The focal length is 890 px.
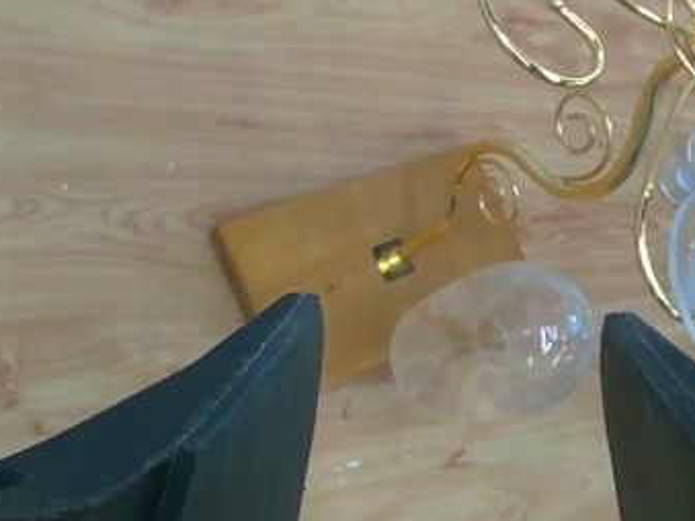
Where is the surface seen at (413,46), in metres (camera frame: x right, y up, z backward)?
(0.053, 0.169, -0.689)

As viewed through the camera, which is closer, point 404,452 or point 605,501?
point 404,452

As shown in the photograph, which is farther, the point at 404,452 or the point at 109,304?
the point at 404,452

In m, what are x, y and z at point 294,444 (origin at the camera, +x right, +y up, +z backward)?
(-0.007, -0.026, -0.128)

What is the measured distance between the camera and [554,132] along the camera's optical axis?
0.727 m

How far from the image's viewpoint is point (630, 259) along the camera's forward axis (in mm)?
724

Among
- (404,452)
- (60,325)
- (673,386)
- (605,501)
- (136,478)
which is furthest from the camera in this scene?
(605,501)

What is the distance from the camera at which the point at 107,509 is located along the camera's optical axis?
6.6 centimetres

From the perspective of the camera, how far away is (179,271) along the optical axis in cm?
55.6

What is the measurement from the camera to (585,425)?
0.652 metres

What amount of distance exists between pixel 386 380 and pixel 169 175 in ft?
0.631

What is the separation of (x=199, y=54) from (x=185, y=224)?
0.402 ft

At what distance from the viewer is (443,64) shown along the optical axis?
0.696 metres

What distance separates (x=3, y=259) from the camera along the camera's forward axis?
51.6cm

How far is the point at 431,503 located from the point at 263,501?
49.3 centimetres

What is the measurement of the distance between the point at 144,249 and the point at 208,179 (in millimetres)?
63

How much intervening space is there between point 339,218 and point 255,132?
3.25 inches

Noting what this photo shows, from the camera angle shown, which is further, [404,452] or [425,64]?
[425,64]

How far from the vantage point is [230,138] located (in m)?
0.597

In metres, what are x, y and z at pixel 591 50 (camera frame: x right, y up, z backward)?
(0.215, 0.185, -0.752)

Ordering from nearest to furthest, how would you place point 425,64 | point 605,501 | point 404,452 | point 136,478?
point 136,478 → point 404,452 → point 605,501 → point 425,64

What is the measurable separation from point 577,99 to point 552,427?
11.30 inches

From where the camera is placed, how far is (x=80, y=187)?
546mm
